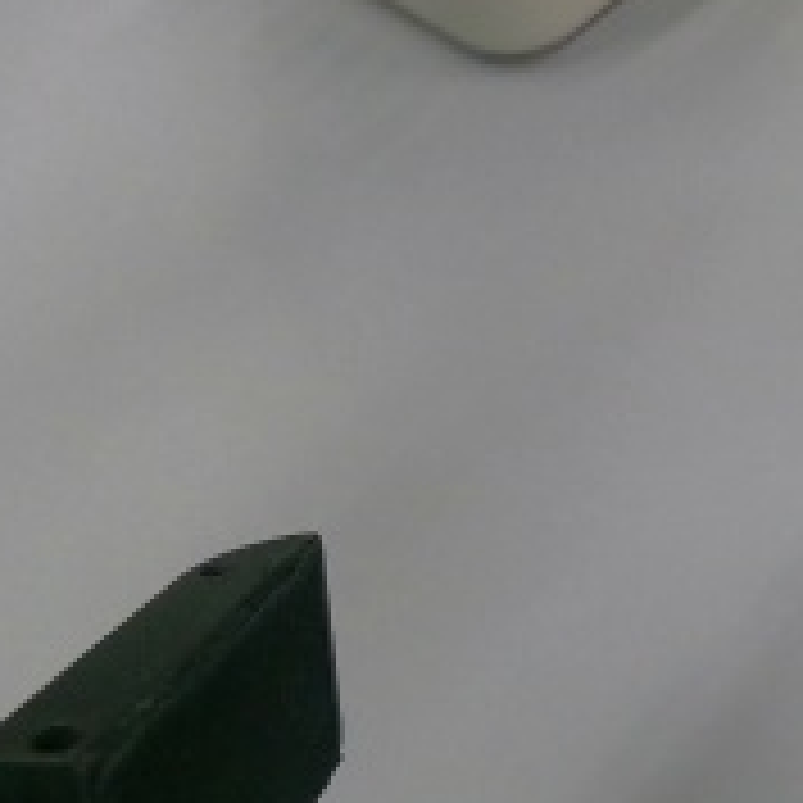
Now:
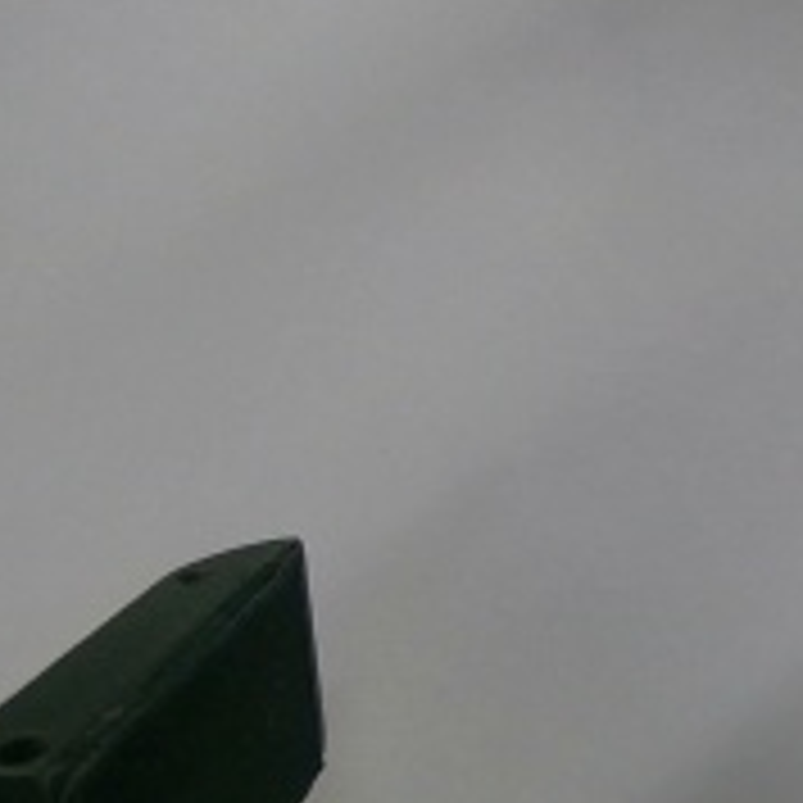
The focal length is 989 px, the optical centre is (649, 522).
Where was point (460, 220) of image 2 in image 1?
[130, 521]
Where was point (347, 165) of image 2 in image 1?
[4, 454]
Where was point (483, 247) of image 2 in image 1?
[155, 554]
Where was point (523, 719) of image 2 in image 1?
out of view
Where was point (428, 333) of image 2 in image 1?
hidden
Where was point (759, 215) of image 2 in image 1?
[436, 508]
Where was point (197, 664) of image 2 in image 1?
on the gripper
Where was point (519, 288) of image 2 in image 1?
hidden
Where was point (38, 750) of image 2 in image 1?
on the gripper
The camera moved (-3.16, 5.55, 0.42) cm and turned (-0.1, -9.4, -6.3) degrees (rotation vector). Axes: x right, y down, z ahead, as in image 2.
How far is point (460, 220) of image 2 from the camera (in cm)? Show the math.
Same point in image 1: (130, 521)
Lens distortion: small
Without the rotation = (130, 521) rotated by (0.1, 9.4, 6.3) degrees = (325, 475)
Shift in y = 475 - 220 = 255 px
Pixels from centre = 475 - 522 = -47 px
Depth = (focal length × move down - pixels from centre × move ahead) / shift = (989 × 5.55 - (-47) × 0.42) / 255 = (5488.95 - (-19.74)) / 255 = 5508.69 / 255 = 21.6 cm
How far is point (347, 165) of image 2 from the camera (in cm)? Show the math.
Same point in image 1: (4, 454)
Lens distortion: small
Without the rotation = (4, 454) rotated by (0.1, 9.4, 6.3) degrees = (224, 402)
Shift in y = 402 - 165 = 237 px
Pixels from centre = 402 - 522 = -120 px
Depth = (focal length × move down - pixels from centre × move ahead) / shift = (989 × 5.55 - (-120) × 0.42) / 237 = (5488.95 - (-50.4)) / 237 = 5539.35 / 237 = 23.4 cm
